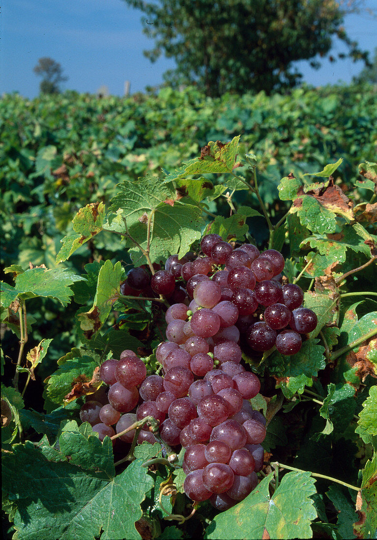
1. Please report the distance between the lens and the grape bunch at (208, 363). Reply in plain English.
Relative to the camera, the grape bunch at (208, 363) sits at a depth of 38.4 cm.
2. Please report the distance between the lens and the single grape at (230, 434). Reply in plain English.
Relative to the camera, the single grape at (230, 434) sits at a depth of 35.4 cm.
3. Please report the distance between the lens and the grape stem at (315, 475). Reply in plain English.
Relative to the camera, the grape stem at (315, 475) sits at a depth of 37.1 cm.
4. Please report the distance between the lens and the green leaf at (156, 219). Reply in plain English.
Relative to the camera, the green leaf at (156, 219) sits at a depth of 47.5 cm.
